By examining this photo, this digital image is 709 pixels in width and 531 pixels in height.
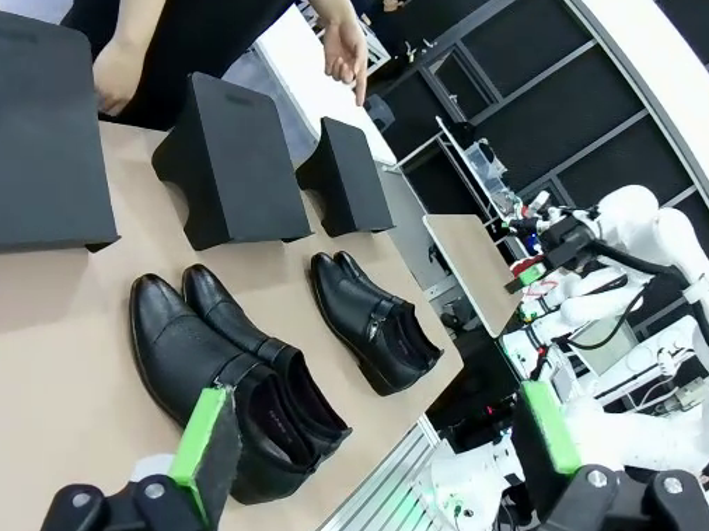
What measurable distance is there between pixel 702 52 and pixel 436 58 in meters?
2.409

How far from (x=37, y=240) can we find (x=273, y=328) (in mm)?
379

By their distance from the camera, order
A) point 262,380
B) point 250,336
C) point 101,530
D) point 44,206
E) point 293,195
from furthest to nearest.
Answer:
1. point 293,195
2. point 250,336
3. point 262,380
4. point 44,206
5. point 101,530

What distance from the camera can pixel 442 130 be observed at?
447.6 cm

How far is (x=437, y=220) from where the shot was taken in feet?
7.321

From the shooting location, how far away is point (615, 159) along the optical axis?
3.827 m

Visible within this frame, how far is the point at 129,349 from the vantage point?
19.13 inches

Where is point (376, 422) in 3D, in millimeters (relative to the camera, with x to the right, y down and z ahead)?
(33, 249, 779)

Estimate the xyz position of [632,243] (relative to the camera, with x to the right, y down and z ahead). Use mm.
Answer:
(504, -39, 827)

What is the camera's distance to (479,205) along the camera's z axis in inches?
171.71

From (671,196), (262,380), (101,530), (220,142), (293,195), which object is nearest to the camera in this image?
(101,530)

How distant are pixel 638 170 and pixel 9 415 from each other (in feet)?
14.462

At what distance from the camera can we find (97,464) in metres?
0.386

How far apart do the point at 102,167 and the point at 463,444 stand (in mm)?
2740

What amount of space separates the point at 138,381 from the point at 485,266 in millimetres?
2130

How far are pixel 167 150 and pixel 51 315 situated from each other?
0.319m

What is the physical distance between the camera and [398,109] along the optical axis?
4773mm

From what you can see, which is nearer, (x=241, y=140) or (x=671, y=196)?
(x=241, y=140)

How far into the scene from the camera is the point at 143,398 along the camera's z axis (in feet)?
1.539

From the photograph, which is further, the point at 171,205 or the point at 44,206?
the point at 171,205

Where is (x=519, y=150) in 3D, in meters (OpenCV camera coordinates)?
(1.448, -1.015, 4.249)

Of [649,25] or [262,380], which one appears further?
[649,25]

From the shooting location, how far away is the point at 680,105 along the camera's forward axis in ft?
10.810
